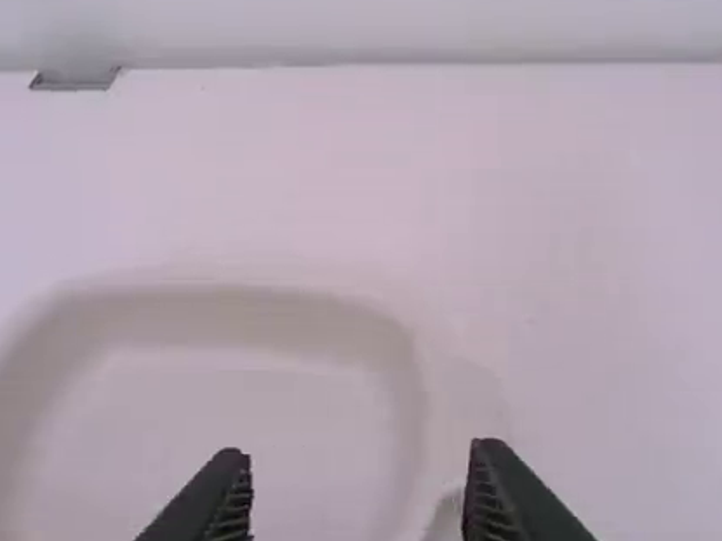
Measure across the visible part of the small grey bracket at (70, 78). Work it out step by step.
Physical size: about 6.8 cm
Opposite edges: (33, 78), (115, 78)
Size in the image = 115 - 33 = 82 px
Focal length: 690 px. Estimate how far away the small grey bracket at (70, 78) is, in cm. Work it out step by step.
Distance from the camera = focal length * physical size / size in the image = 690 * 6.8 / 82 = 57.2 cm
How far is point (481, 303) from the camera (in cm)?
35.6
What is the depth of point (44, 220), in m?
0.41
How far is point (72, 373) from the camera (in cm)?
31.7
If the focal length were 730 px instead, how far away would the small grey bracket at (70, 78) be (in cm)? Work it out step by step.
Distance from the camera = focal length * physical size / size in the image = 730 * 6.8 / 82 = 60.5 cm
